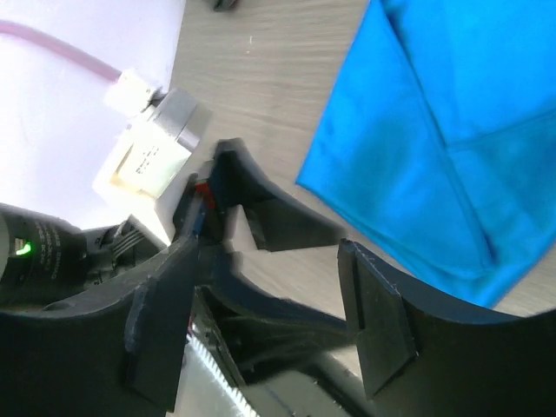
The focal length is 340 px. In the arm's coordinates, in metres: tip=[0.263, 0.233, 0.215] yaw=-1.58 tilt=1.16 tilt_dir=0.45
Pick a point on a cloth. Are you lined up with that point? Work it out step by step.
Cloth: at (431, 155)
Going straight down, the gripper lands at: (437, 245)
Error right in the image ≈ -0.005 m
Error up in the image ≈ 0.079 m
Image right, in the arm's axes = (cos(yaw), sin(yaw)) = (cos(-1.58), sin(-1.58)) = (-0.009, -1.000)
Image up, in the arm's axes = (-sin(yaw), cos(yaw)) = (1.000, -0.009)
Move = error right * image right + error up * image up = -0.005 * (-0.009, -1.000) + 0.079 * (1.000, -0.009) = (0.079, 0.004) m
Goal = tip + move = (0.263, 0.233) + (0.079, 0.004) = (0.342, 0.237) m
Length of the move = sqrt(0.079^2 + 0.004^2) = 0.079 m
Lined up (within 0.02 m)? 0.079 >= 0.02, so no
